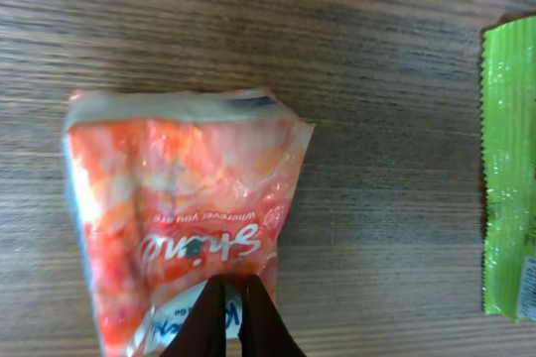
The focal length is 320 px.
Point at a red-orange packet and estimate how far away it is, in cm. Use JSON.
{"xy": [186, 159], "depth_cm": 7.5}
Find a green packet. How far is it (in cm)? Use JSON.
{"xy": [518, 43], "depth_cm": 9.5}
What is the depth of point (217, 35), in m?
0.085
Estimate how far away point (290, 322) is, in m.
0.140
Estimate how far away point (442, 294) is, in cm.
15.2
